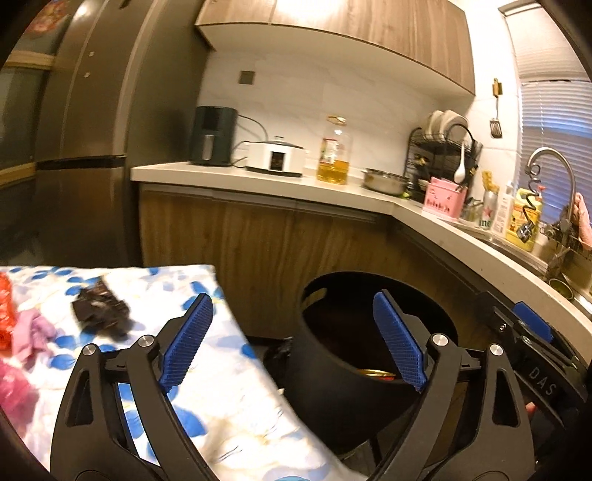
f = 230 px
measured depth of the surface at 208,239: 77.9 cm.
the surface at 252,145 distance from lens: 94.3 cm.
lens-to-surface at 405,358 distance: 7.2 cm.
the surface at 224,195 camera range: 73.2 cm.
the surface at 227,96 depth: 108.2 cm.
the surface at 339,325 depth: 37.0 cm.
the surface at 273,124 observed depth: 115.0 cm.
direct distance the surface at 273,124–the surface at 339,325: 111.6 cm.
